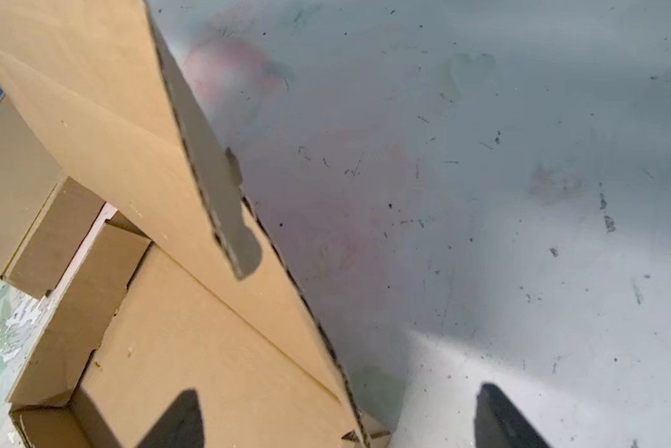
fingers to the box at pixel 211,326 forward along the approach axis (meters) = 0.197
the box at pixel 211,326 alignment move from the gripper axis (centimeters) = left 9.3, then down 18.3
